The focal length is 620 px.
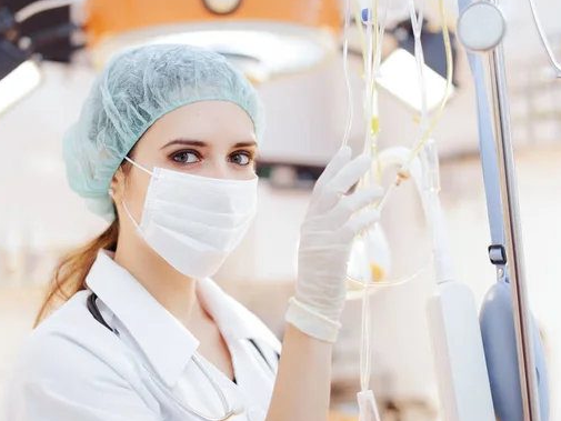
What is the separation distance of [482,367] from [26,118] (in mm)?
1995

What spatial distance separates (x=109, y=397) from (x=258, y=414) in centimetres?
28

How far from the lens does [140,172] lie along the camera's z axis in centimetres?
106

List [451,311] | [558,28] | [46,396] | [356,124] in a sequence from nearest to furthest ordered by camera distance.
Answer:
[451,311] → [46,396] → [558,28] → [356,124]

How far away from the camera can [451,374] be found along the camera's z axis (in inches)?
27.4

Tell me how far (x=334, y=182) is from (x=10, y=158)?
5.92 feet

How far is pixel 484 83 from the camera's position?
0.78 metres

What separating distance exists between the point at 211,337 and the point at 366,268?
510 millimetres

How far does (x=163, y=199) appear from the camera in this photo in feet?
3.37

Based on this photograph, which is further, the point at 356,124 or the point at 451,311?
the point at 356,124

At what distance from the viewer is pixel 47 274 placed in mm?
2229

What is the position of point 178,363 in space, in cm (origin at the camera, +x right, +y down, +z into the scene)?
(-17, 25, 101)

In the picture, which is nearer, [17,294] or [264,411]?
[264,411]

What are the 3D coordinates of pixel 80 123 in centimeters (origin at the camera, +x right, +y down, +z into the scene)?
(-37, -16, 116)

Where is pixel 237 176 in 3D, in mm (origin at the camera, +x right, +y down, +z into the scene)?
(-73, -58, 1045)

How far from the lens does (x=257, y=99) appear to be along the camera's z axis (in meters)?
1.13

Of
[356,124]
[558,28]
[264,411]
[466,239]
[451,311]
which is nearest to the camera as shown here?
[451,311]

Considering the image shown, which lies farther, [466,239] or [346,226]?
[466,239]

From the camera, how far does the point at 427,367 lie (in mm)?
2831

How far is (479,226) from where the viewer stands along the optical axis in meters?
2.60

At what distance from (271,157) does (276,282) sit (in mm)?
628

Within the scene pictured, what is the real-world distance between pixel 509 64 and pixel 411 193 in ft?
2.88

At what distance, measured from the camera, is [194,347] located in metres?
1.05
